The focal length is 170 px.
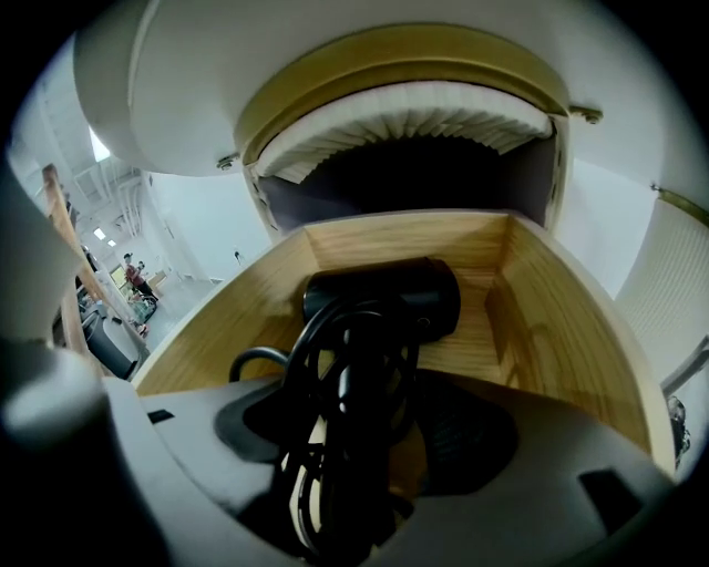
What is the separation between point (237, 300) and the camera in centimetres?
10.7

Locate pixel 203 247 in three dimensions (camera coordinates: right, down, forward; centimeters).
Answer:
(-153.7, -38.3, 132.0)

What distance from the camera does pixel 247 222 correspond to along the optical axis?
890mm

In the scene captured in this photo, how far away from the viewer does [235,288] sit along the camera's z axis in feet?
0.346

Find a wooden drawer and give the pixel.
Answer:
(576,332)

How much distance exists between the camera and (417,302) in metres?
0.120

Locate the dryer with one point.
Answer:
(383,296)

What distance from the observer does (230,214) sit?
2.949 feet

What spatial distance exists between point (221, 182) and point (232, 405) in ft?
4.075

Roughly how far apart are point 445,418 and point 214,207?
1478 millimetres

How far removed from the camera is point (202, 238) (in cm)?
122.7

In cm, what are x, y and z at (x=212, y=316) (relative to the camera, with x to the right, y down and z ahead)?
(-9.4, 2.0, 8.9)

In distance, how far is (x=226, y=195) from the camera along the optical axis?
2.653 ft

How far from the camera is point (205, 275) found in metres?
1.737
